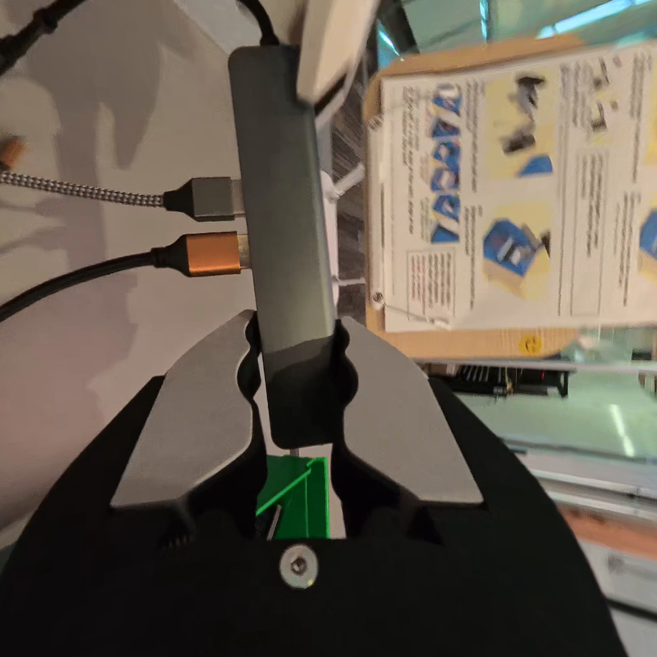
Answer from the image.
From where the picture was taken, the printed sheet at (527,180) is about 14.8 inches away.
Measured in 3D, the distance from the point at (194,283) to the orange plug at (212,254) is 9.2 inches.
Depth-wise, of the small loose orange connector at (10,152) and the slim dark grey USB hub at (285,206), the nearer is the slim dark grey USB hub.
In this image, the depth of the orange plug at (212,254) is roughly 4.4 inches.
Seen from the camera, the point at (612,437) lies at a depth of 145.6 inches.
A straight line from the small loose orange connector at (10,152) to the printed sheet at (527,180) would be 17.8 inches long.
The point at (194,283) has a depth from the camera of 12.8 inches.
